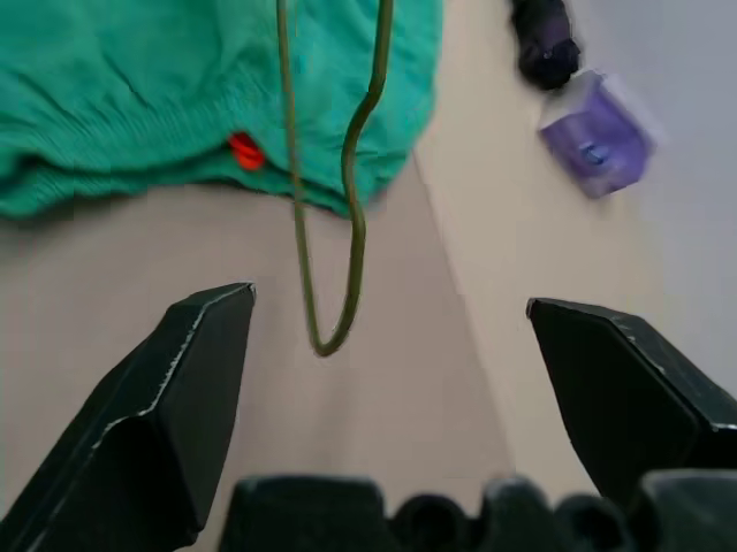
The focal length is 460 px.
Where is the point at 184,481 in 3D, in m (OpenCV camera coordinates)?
(-0.025, 0.029, 0.062)

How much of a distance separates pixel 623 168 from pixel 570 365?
0.51m

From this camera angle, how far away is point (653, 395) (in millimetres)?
64

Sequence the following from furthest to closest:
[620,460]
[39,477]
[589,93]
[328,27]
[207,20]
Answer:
[589,93] > [328,27] > [207,20] > [620,460] > [39,477]

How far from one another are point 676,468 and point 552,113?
0.53 metres

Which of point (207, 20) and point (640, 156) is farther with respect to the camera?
point (640, 156)

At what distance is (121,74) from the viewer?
0.23 meters

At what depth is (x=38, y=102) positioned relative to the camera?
19.5 centimetres

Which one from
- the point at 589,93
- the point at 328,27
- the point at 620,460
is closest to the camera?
the point at 620,460

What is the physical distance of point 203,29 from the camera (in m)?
0.25

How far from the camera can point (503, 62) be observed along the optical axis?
521mm

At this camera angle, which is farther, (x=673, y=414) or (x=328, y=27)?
(x=328, y=27)

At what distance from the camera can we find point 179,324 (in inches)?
2.76

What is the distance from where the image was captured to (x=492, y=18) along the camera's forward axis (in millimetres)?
534

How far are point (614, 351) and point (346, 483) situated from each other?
0.05m

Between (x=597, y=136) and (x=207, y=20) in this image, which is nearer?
(x=207, y=20)

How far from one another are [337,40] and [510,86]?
0.26 m

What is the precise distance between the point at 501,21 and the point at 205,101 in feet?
1.48

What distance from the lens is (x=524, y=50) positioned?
0.52 meters

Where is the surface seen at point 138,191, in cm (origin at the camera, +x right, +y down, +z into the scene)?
(-11.5, -4.2, 22.7)

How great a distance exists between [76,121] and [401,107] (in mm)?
226

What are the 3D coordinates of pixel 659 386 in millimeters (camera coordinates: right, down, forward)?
(41, 16, 63)

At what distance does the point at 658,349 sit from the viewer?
0.07 m
